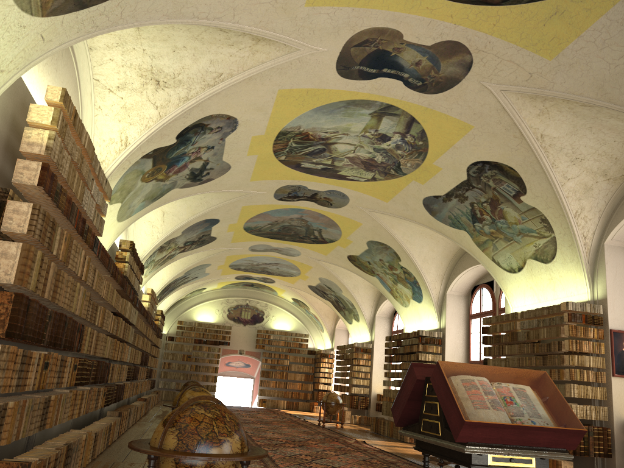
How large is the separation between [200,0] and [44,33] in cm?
224

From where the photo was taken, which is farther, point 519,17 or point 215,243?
point 215,243

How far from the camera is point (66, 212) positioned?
722cm

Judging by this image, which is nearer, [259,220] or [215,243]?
[259,220]

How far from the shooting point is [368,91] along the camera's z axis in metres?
11.0

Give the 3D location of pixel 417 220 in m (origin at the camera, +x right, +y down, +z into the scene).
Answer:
(3.26, -0.74, 16.68)

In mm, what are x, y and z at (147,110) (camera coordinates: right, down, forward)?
(-3043, -2478, 9975)

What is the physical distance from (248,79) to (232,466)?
7.26 metres

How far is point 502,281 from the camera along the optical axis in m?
15.4

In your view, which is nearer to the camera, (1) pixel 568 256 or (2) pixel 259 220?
(1) pixel 568 256

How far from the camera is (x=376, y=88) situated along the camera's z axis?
1089cm

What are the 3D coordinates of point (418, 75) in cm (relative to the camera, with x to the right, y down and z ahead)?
(203, -323, 1029)

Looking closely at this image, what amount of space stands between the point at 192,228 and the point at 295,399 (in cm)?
1972

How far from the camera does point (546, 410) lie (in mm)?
5206

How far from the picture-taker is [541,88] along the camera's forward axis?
9.69m

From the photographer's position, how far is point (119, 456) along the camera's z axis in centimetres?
1036

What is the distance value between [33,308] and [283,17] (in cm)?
554

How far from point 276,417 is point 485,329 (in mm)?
13092

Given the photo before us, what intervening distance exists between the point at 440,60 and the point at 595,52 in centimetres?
249

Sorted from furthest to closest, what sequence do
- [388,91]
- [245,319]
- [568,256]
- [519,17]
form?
1. [245,319]
2. [568,256]
3. [388,91]
4. [519,17]

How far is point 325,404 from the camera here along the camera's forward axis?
2238cm

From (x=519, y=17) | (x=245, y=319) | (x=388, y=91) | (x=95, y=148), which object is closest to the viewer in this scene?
(x=519, y=17)

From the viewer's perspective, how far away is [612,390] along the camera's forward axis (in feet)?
37.3
